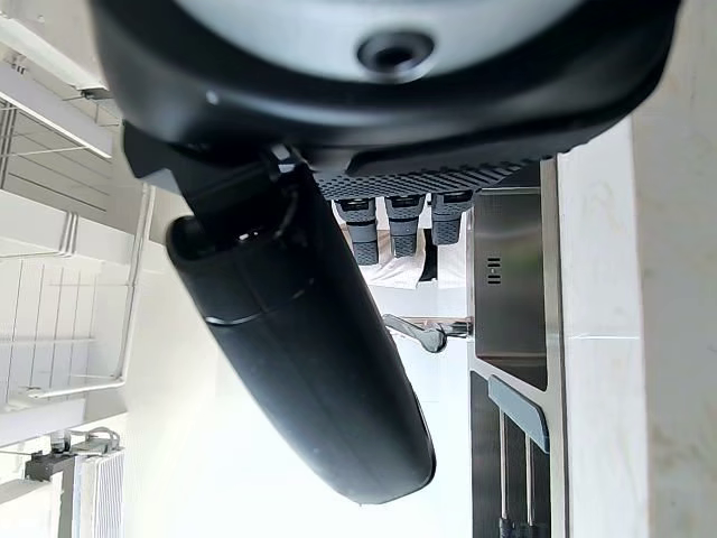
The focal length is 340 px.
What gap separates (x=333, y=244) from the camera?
54mm

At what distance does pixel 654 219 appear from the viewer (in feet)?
0.557

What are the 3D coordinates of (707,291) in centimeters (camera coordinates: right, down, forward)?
(16.9, 0.6, 16.0)

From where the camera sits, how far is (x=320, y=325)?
0.051 meters

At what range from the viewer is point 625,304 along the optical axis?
181 millimetres

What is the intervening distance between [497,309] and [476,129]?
537 mm

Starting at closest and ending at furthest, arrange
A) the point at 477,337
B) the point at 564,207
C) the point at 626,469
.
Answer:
the point at 626,469
the point at 564,207
the point at 477,337

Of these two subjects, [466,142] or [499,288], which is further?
[499,288]

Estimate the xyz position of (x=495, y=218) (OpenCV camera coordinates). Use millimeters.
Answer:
(229, -103, 555)

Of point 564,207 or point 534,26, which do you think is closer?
point 534,26

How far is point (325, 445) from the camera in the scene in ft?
0.197

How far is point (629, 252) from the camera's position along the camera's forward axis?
178 mm

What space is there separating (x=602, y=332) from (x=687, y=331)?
0.140 ft

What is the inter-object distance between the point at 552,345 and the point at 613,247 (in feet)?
0.327

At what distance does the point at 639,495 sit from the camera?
0.545 feet

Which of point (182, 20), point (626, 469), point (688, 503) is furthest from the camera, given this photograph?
point (626, 469)

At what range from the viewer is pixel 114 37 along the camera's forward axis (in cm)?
4.2

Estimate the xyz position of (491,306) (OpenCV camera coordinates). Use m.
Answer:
(0.217, 0.043, 0.545)

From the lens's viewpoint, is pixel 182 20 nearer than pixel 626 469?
Yes

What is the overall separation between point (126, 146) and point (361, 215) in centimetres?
9.7

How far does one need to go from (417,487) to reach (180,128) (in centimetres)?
7.8

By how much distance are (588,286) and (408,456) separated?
8.19 inches

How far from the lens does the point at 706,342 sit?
15.9 centimetres
